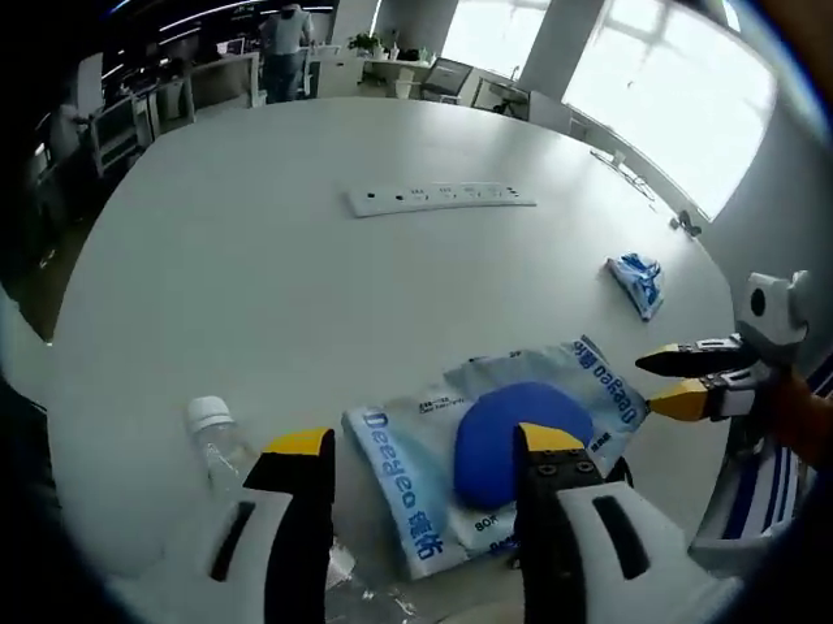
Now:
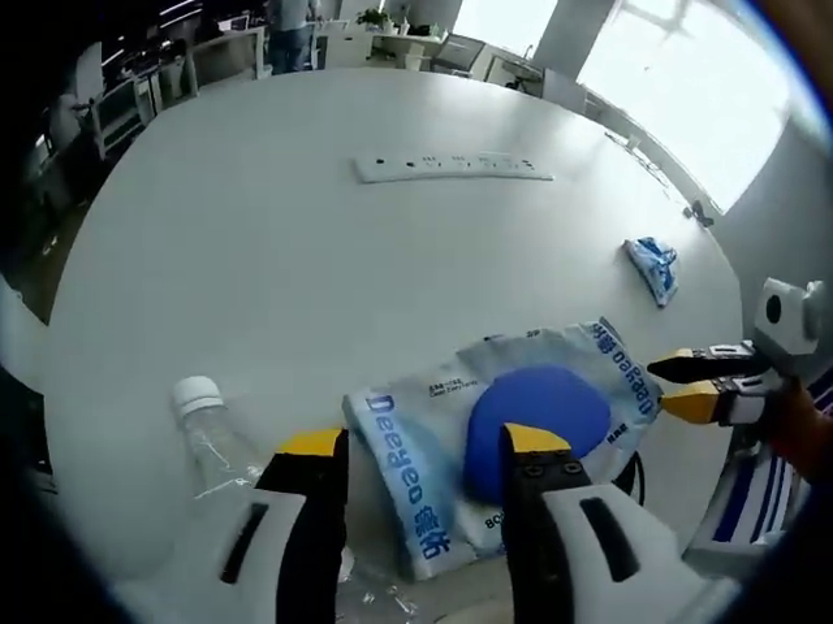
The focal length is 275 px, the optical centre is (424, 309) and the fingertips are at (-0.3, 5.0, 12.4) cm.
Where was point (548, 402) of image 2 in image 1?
[531, 415]
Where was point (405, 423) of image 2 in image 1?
[398, 436]
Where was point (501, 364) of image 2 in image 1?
[486, 383]
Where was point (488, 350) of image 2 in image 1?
[473, 370]
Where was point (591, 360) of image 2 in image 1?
[573, 376]
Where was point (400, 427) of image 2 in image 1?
[393, 440]
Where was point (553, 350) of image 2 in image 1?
[535, 368]
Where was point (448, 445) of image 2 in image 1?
[438, 456]
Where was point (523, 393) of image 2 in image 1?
[507, 408]
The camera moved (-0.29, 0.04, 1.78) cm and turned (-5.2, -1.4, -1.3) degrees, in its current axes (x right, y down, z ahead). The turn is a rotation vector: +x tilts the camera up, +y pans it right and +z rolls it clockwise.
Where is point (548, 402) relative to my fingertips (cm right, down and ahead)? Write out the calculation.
Match in image 1: (531, 415)
Lens distortion: too large to triangulate
Estimated depth ≈ 15.0 cm
Right of the camera ≈ 7.7 cm
Down from the camera ≈ 5.7 cm
From the fingertips = (right, down, depth) − fingertips = (7.7, 5.7, 15.0) − (-0.3, 5.0, 12.4) = (8.0, 0.7, 2.6) cm
Between the fingers? no
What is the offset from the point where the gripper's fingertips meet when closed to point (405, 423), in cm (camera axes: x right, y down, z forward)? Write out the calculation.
Match in image 1: (398, 436)
Lens distortion: too large to triangulate
Estimated depth ≈ 13.0 cm
Right of the camera ≈ -0.9 cm
Down from the camera ≈ 5.7 cm
From the fingertips = (right, down, depth) − fingertips = (-0.9, 5.7, 13.0) − (-0.3, 5.0, 12.4) = (-0.6, 0.7, 0.6) cm
Between the fingers? maybe
